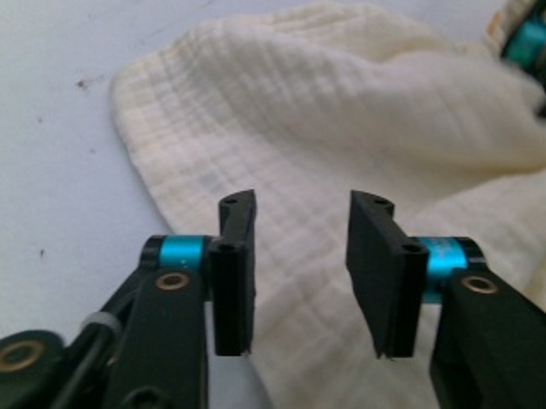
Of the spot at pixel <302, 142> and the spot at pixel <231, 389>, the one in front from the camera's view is the spot at pixel <231, 389>.
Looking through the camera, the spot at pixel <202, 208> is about 12.9 centimetres away.
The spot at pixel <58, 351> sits 5.6 centimetres from the camera.
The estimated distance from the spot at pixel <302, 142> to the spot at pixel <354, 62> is 3.6 centimetres.
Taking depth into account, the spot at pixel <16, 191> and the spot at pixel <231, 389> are 11.1 centimetres apart.
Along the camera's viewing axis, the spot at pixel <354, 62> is 14.1 centimetres out.
